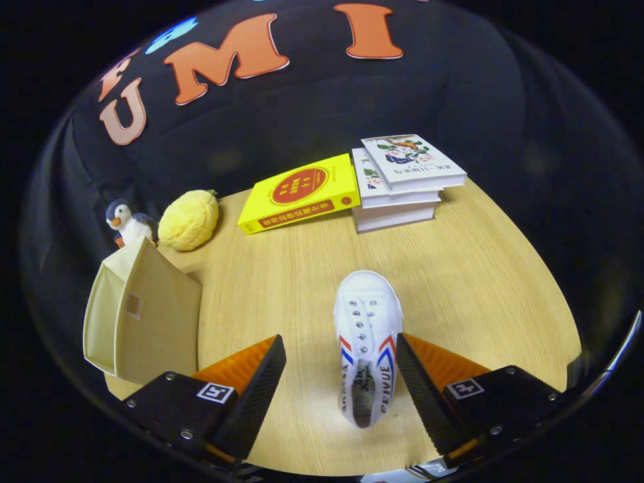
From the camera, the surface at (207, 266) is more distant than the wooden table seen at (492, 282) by 0.183 meters.
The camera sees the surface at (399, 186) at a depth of 0.350 meters.
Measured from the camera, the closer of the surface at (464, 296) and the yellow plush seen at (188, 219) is the surface at (464, 296).
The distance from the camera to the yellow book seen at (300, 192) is 0.451 meters.
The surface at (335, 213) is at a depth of 0.475 meters.
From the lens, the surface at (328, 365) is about 0.242 meters away.
